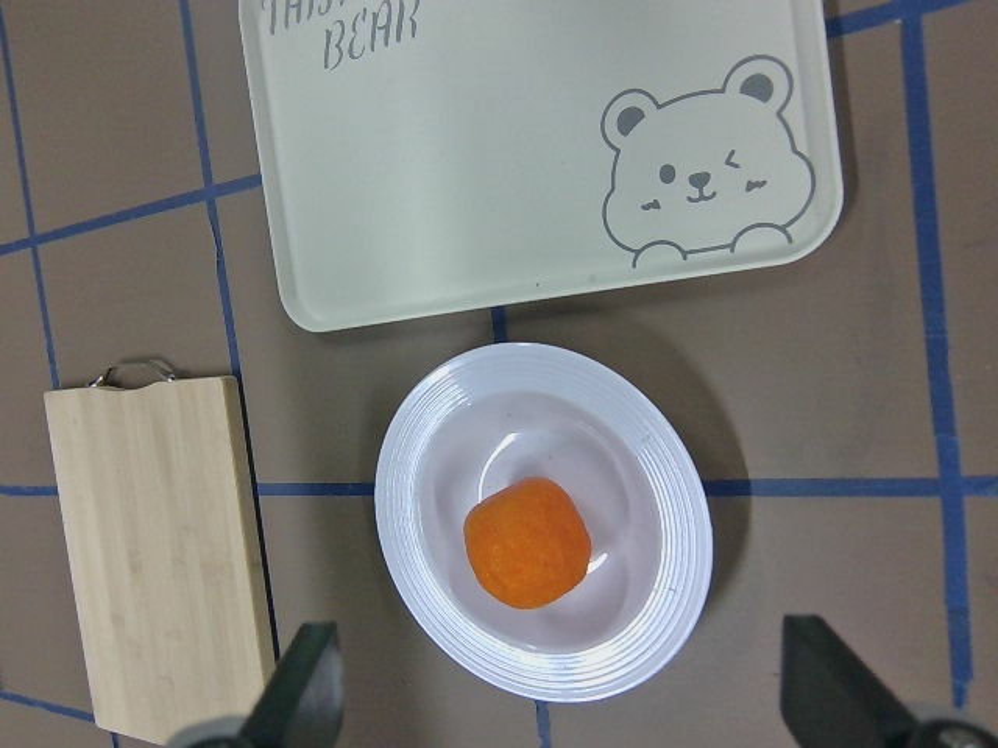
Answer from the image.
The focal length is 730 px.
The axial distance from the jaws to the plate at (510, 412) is thirty centimetres.
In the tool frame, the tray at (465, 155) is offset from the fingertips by four centimetres left, sixteen centimetres up and thirty-three centimetres forward.
